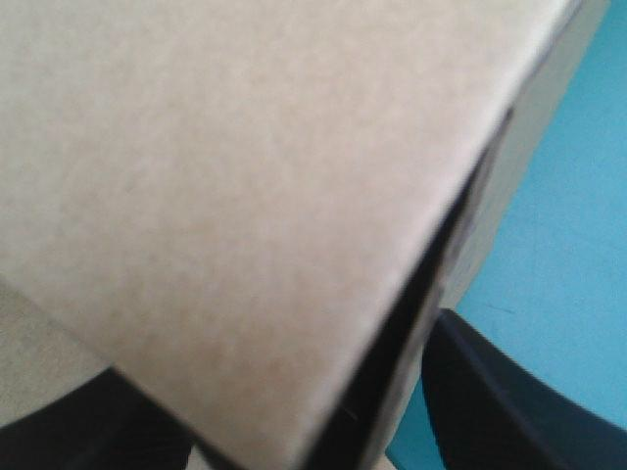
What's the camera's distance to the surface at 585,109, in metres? Estimated at 0.233 metres.
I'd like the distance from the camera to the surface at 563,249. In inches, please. Looks like 8.7 inches.
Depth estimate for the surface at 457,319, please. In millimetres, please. It's 111 millimetres away.
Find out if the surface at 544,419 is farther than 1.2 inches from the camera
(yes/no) yes
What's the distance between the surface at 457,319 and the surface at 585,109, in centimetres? My estimate is 17.3 centimetres.
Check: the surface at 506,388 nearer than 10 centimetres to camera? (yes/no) yes
